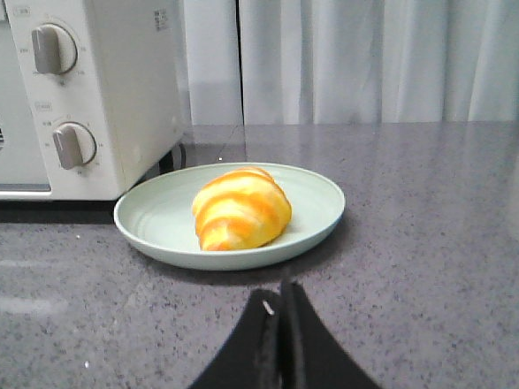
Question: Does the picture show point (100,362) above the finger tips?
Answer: No.

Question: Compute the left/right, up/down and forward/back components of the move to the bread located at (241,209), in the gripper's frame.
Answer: Left: 2.6 cm / down: 5.1 cm / forward: 21.0 cm.

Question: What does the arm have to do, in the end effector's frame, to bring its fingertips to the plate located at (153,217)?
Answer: Left: 11.1 cm / down: 8.1 cm / forward: 26.8 cm.

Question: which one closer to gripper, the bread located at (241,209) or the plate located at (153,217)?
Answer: The bread.

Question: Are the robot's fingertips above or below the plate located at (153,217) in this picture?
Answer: Below.

